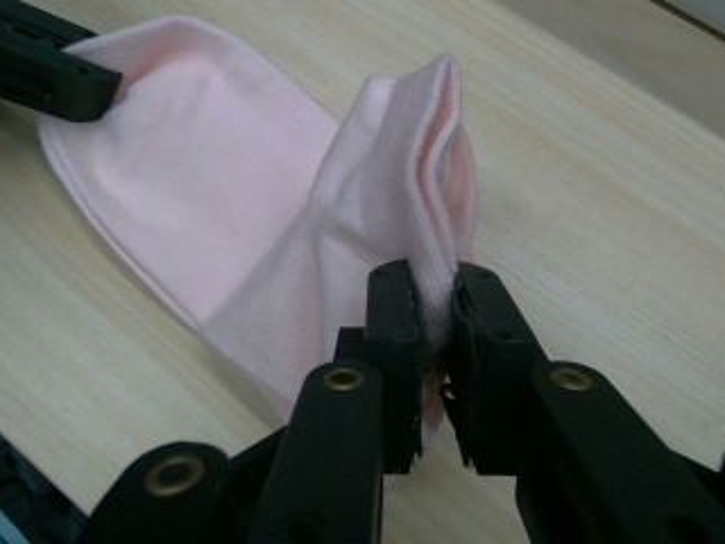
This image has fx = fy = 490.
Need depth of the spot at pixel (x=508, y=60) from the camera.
The spot at pixel (x=508, y=60) sits 19.1 cm from the camera.
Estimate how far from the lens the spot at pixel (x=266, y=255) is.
The distance from the camera to the spot at pixel (x=266, y=255) is 16.2 cm.
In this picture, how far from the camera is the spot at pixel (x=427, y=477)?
From the lens, the spot at pixel (x=427, y=477) is about 14.6 cm away.
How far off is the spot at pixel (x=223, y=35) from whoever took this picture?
From the viewpoint of this photo, the spot at pixel (x=223, y=35) is 17.8 cm away.
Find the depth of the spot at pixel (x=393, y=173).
The depth of the spot at pixel (x=393, y=173) is 10.8 cm.
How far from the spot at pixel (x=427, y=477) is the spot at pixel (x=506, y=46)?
Taking depth into account, the spot at pixel (x=506, y=46) and the spot at pixel (x=427, y=477) are 16.3 cm apart.
